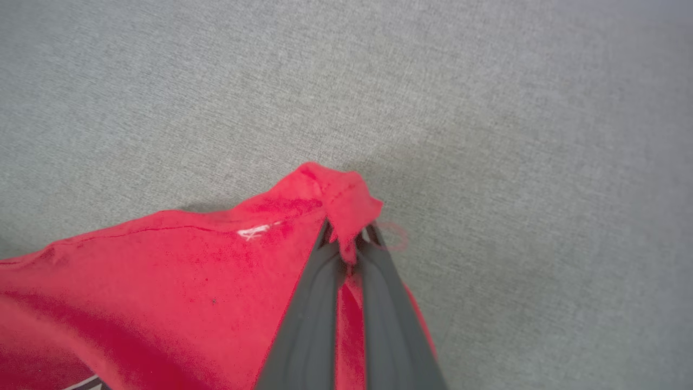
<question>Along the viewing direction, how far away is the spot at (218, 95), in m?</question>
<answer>Roughly 0.169 m.</answer>
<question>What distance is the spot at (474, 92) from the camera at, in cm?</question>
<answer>Somewhere near 16.1 cm.</answer>
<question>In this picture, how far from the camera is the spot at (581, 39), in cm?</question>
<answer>Its depth is about 16.4 cm.</answer>
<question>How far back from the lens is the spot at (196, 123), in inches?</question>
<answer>The camera is 6.6 in from the spot at (196, 123).</answer>
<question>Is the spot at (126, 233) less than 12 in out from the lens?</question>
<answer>yes</answer>
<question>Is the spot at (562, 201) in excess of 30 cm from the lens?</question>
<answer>no</answer>
